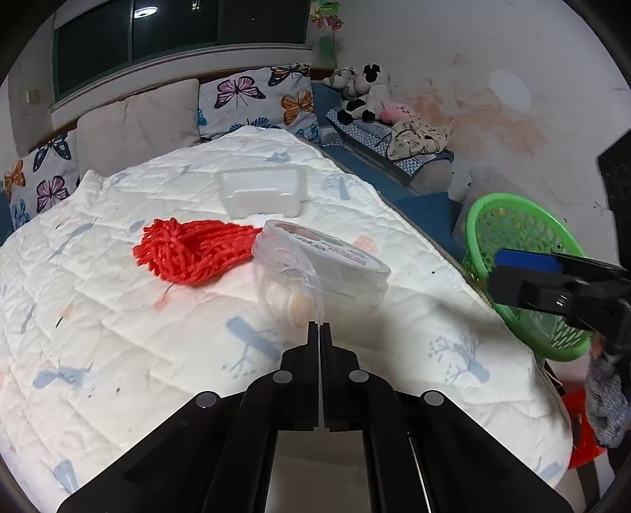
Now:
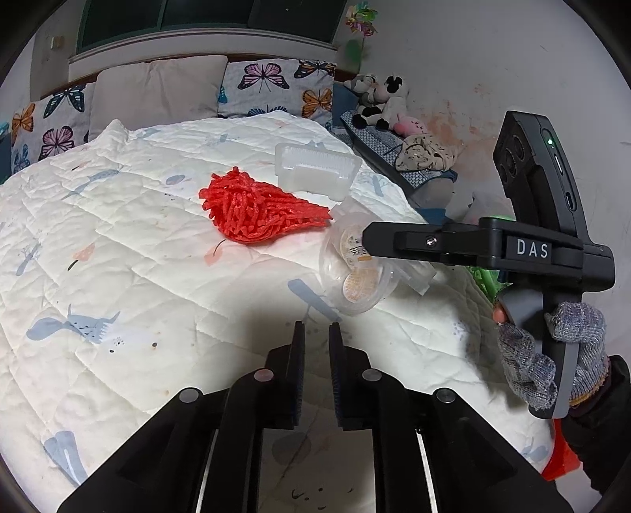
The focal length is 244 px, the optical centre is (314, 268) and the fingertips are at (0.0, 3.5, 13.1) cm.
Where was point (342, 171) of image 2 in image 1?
[285, 187]
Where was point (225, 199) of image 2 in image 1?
[153, 253]
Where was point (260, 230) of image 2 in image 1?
[194, 274]
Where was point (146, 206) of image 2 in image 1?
[110, 259]
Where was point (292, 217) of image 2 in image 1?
[225, 253]
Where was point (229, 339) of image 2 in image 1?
[175, 382]
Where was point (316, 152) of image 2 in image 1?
[257, 171]
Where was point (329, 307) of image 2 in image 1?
[270, 342]
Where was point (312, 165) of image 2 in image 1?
[251, 188]
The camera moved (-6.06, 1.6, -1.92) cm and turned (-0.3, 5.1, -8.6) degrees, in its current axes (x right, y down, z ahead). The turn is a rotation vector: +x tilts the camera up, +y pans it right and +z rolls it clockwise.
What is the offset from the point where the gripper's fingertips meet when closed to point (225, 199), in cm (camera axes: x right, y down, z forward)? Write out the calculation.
Match in image 1: (153, 253)
Lens distortion: too large to triangulate
Estimated depth ≈ 14.9 cm
Right of the camera ≈ -5.9 cm
Down from the camera ≈ -4.6 cm
From the fingertips = (right, down, depth) - fingertips = (-5.9, -4.6, 14.9) - (0.0, 3.5, 13.1) = (-5.9, -8.1, 1.8) cm
Between the fingers? no
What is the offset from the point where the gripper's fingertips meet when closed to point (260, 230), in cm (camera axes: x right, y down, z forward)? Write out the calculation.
Match in image 1: (194, 274)
Lens distortion: too large to triangulate
Estimated depth ≈ 16.9 cm
Right of the camera ≈ -3.9 cm
Down from the camera ≈ -2.7 cm
From the fingertips = (right, down, depth) - fingertips = (-3.9, -2.7, 16.9) - (0.0, 3.5, 13.1) = (-3.9, -6.2, 3.8) cm
Between the fingers? no
